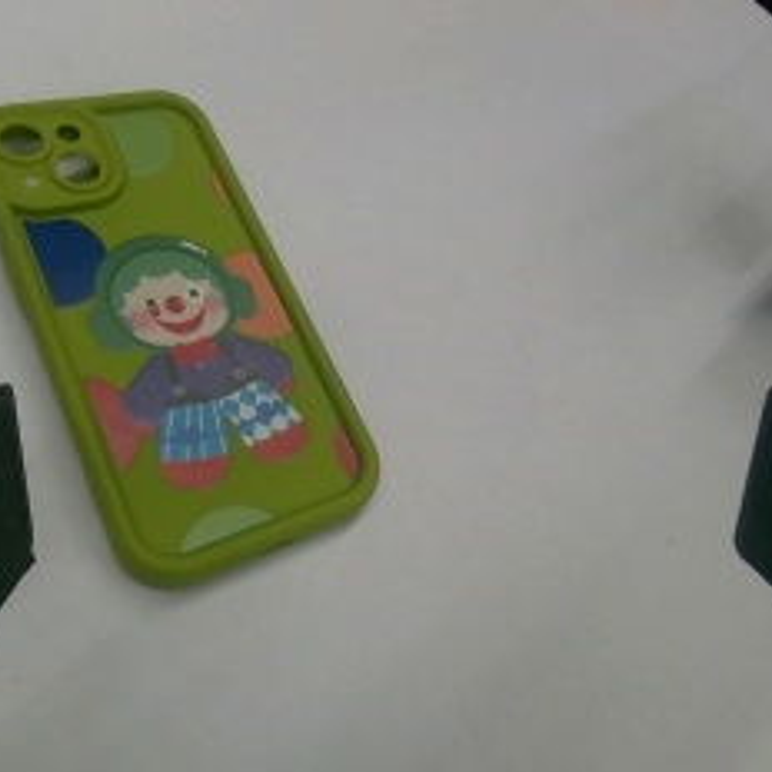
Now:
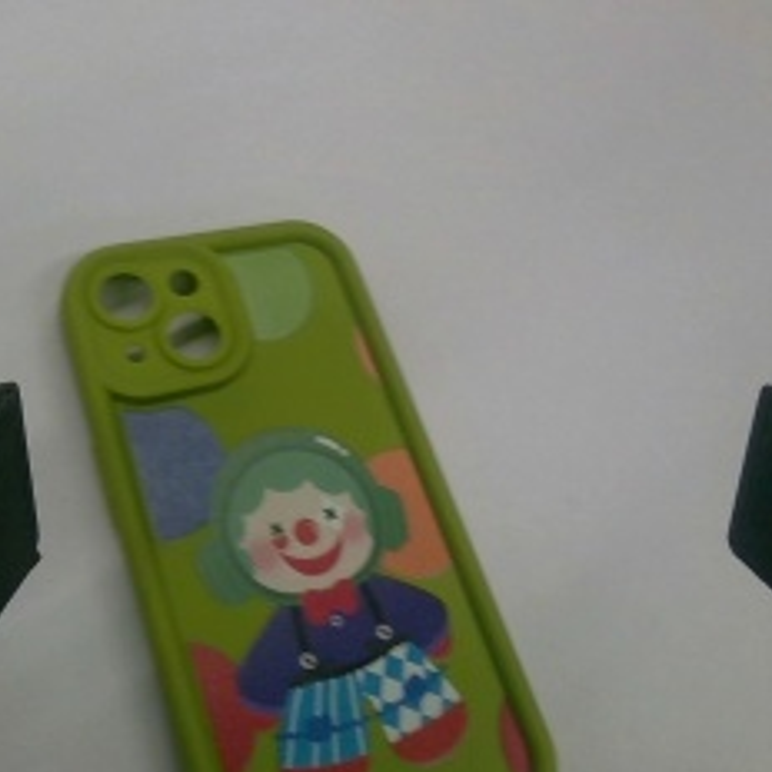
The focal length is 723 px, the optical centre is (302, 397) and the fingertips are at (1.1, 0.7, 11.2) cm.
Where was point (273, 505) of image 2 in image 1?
[147, 286]
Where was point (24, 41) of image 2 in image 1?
out of view
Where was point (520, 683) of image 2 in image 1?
[350, 410]
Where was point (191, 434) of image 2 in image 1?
[79, 236]
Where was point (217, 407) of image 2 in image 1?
[100, 219]
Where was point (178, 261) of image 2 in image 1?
[63, 117]
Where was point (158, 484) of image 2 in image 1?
[52, 269]
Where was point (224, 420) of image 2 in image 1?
[106, 228]
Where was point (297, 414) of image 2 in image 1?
[165, 225]
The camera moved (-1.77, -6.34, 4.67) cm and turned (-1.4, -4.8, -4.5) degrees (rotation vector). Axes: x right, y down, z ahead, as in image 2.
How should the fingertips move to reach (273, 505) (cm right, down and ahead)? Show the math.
In image 1: (147, 286)
Lens distortion: small
Corrected for the turn = (147, 286) rotated by (1.4, 4.8, 4.5) degrees = (219, 260)
Parallax in y = 260 − 505 = -245 px
Pixels from centre = 260 − 397 = -137 px
Depth = (focal length × move down − pixels from centre × move ahead) / parallax = (723 × (-6.34) − (-137) × 4.67) / (-245) = (-4583.82 − (-639.79)) / (-245) = -3944.03 / (-245) = 16.1 cm
Right of the camera = (x − centre x) × depth / focal length = (273 − 302) × 16.1 / 723 = -0.6 cm
Down from the camera = (y − centre y) × depth / focal length = (505 − 397) × 16.1 / 723 = 2.4 cm
From the fingertips = (right, down, depth) − fingertips = (-0.6, 2.4, 16.1) − (1.1, 0.7, 11.2) = (-1.7, 1.7, 4.9) cm
Would closing now pinch that exact spot? no
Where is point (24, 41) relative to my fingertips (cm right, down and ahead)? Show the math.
In image 1: out of view, so can't triangulate
Depth ≈ 20.5 cm
Right of the camera ≈ -8.0 cm
Down from the camera ≈ -10.2 cm
From the fingertips = (right, down, depth) − fingertips = (-8.0, -10.2, 20.5) − (1.1, 0.7, 11.2) = (-9.1, -10.9, 9.3) cm
Would closing now pinch that exact spot? no
